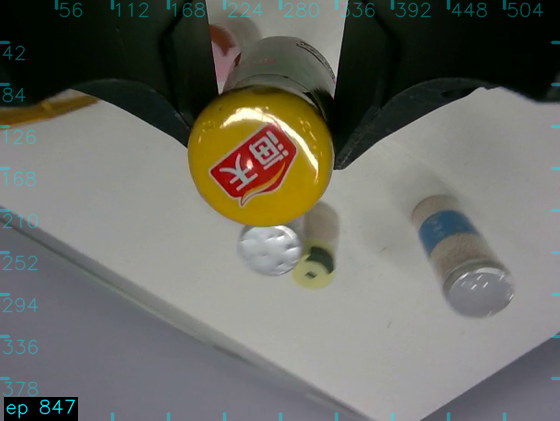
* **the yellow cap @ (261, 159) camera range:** 3.7 inches
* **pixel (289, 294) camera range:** 21.0 inches
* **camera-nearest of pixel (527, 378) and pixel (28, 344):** pixel (28, 344)
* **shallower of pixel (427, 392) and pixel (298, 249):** pixel (298, 249)
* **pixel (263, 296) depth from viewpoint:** 21.3 inches
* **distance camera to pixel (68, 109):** 16.0 inches
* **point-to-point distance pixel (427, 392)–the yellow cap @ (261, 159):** 25.3 inches
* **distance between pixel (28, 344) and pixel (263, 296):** 12.2 inches
